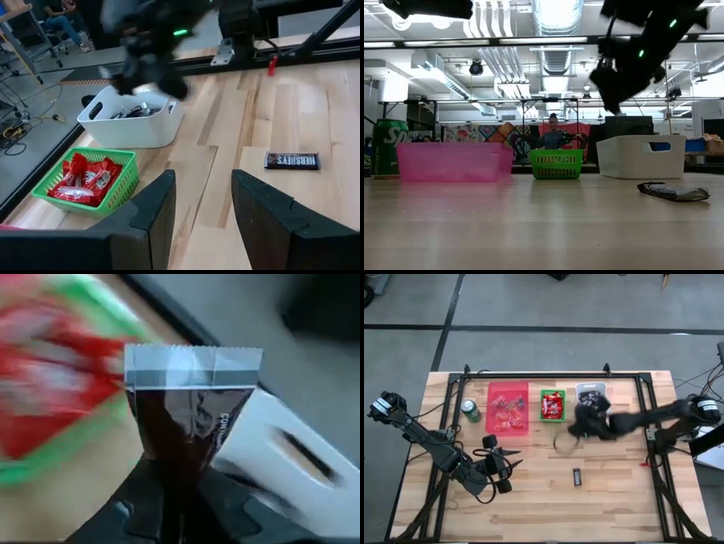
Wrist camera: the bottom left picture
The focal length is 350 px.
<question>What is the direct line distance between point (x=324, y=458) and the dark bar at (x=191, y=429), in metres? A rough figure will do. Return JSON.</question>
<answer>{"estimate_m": 0.22}</answer>
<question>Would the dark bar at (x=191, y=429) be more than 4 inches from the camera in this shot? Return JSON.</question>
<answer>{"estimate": false}</answer>
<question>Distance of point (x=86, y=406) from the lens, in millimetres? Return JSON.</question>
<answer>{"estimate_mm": 234}</answer>
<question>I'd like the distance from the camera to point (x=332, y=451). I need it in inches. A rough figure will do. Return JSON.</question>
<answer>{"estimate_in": 11}</answer>
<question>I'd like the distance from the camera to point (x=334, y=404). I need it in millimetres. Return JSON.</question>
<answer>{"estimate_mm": 2082}</answer>
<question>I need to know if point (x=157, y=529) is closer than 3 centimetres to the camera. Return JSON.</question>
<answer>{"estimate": false}</answer>
